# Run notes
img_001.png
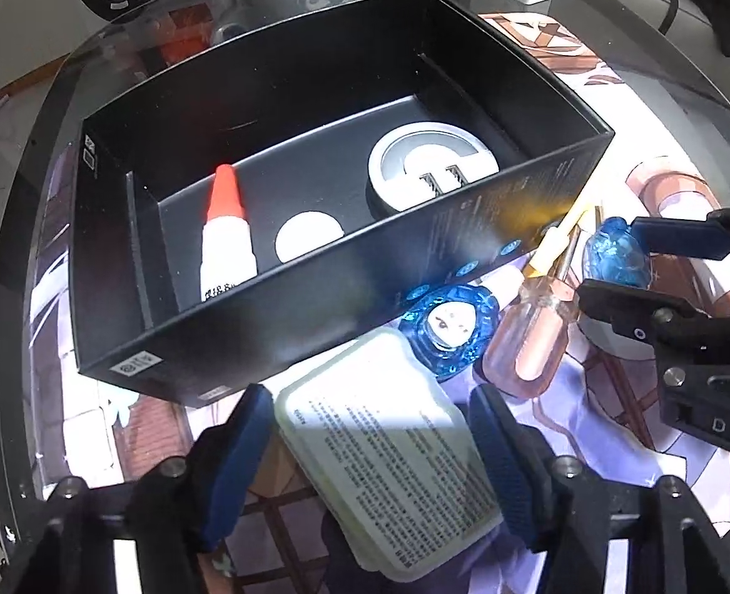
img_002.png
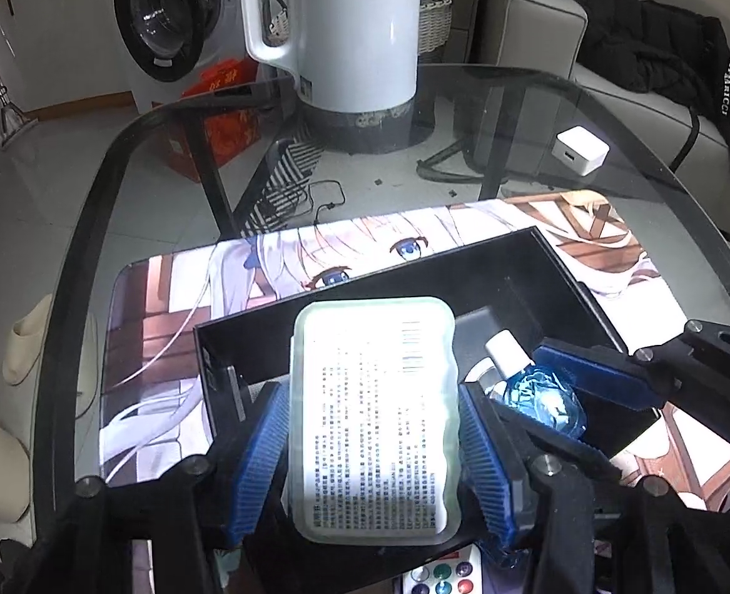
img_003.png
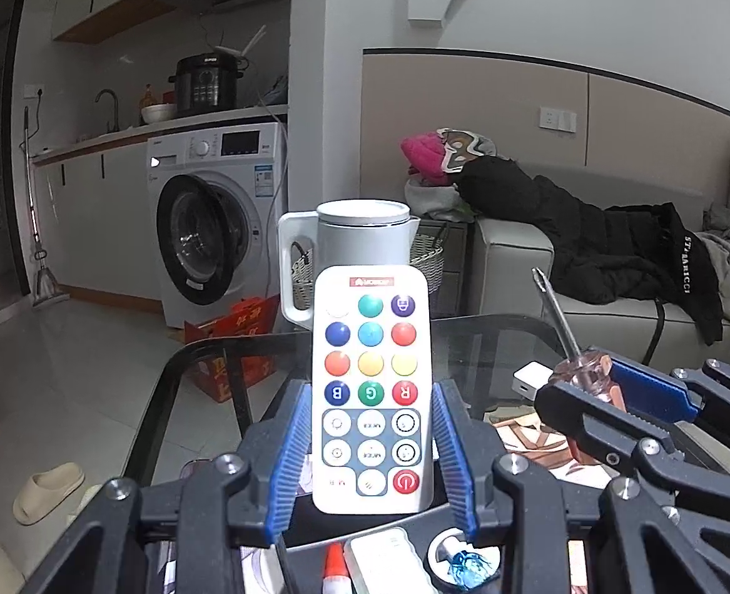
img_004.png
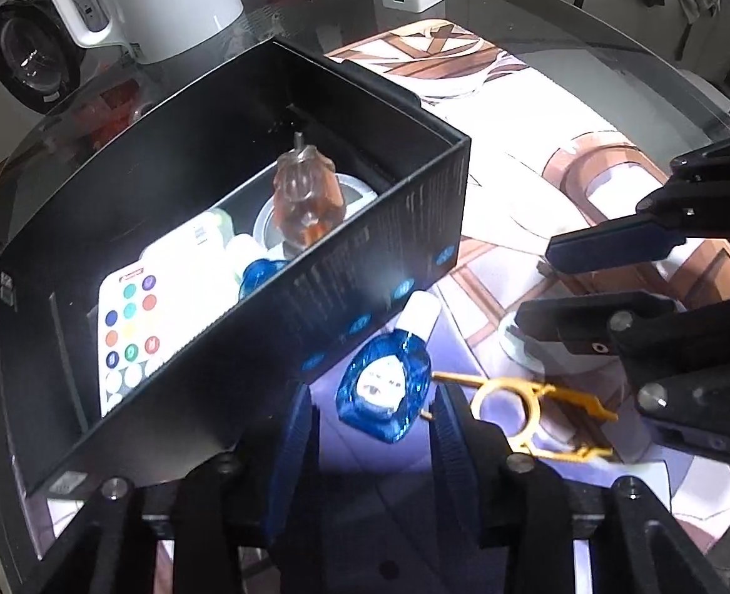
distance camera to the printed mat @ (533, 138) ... 195 mm
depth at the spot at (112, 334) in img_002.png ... 232 mm
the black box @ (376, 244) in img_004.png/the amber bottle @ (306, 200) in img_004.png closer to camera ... The black box
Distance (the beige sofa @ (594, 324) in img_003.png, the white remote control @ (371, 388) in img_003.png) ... 1048 mm
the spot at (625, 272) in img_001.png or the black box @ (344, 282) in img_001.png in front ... The black box @ (344, 282) in img_001.png
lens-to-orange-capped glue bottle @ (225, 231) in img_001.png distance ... 154 mm
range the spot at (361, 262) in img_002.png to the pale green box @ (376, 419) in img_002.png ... 167 mm
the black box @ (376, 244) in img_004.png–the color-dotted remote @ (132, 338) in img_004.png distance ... 110 mm
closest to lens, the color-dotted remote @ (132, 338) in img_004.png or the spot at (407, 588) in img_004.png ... The spot at (407, 588) in img_004.png
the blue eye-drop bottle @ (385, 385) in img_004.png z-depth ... 131 mm
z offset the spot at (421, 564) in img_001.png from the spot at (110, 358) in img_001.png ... 27 mm
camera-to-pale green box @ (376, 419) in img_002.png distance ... 111 mm
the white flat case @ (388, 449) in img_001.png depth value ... 118 mm
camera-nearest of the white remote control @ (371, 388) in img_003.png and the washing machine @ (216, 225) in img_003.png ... The white remote control
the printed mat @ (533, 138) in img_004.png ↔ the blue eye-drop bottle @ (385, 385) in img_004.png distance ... 166 mm
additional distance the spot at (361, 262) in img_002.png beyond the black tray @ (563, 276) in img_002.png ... 95 mm
